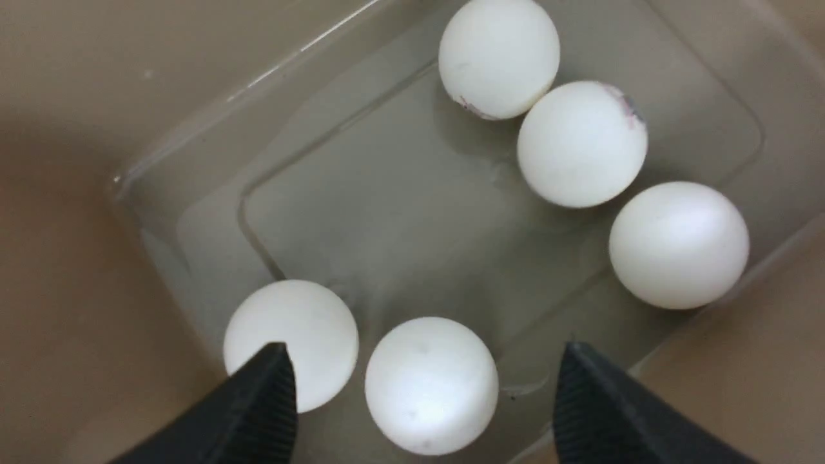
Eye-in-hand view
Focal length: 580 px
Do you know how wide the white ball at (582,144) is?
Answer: Approx. 3.8 centimetres
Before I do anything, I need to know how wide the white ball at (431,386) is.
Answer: Approx. 3.7 centimetres
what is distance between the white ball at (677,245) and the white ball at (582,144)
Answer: Approx. 4.0 centimetres
